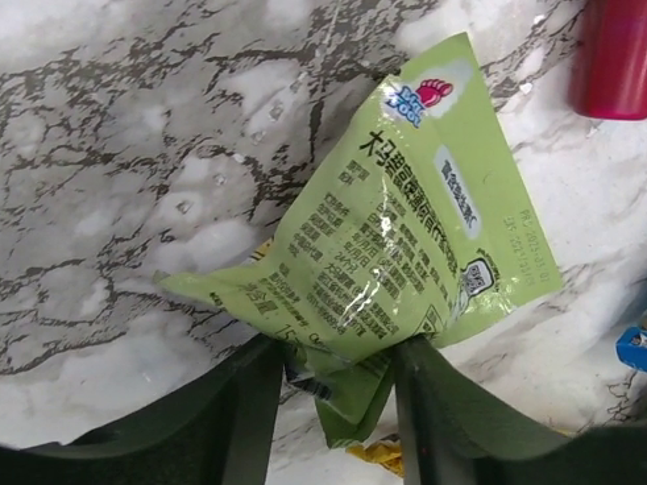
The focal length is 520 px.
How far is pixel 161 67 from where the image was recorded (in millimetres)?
125

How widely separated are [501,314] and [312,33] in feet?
0.301

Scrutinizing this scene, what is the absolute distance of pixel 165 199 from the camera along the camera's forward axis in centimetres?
13.5

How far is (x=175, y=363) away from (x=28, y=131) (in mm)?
70

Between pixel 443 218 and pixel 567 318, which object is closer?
pixel 443 218

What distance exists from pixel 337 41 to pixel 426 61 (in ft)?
0.073

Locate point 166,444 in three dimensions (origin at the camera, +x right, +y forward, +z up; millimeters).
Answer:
(-21, 69, -27)

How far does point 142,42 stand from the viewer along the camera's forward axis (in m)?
0.123

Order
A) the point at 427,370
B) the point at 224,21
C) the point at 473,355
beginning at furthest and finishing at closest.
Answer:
the point at 473,355 → the point at 224,21 → the point at 427,370

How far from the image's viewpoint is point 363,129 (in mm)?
121

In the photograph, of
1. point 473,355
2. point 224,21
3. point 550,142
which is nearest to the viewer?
point 224,21

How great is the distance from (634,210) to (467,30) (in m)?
0.084

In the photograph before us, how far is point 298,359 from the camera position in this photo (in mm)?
130

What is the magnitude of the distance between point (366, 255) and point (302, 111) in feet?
0.136

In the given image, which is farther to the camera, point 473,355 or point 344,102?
point 473,355

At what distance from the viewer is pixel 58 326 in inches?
5.53

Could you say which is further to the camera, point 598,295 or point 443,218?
point 598,295

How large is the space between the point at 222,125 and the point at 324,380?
0.228 feet

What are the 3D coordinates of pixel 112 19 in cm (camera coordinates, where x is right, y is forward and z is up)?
(-4.6, 12.0, 4.9)

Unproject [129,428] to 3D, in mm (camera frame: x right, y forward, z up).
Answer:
(-29, 78, -28)

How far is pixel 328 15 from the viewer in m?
0.128

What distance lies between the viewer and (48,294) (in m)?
0.137

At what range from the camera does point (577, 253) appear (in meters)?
0.166
